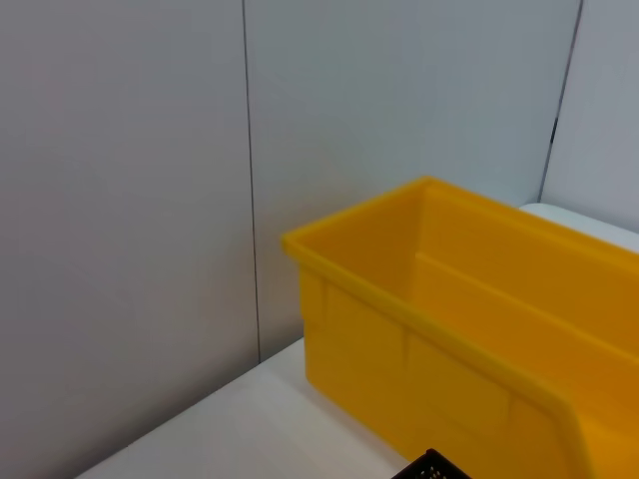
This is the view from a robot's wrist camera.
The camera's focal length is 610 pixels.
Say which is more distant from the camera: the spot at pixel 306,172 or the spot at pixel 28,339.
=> The spot at pixel 306,172
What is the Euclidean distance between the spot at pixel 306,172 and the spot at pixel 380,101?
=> 3.1 in
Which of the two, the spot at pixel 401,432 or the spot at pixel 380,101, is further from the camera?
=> The spot at pixel 380,101
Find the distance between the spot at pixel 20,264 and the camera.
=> 12.0 in
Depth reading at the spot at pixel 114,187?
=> 12.7 in
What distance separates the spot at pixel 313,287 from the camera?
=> 14.2 in
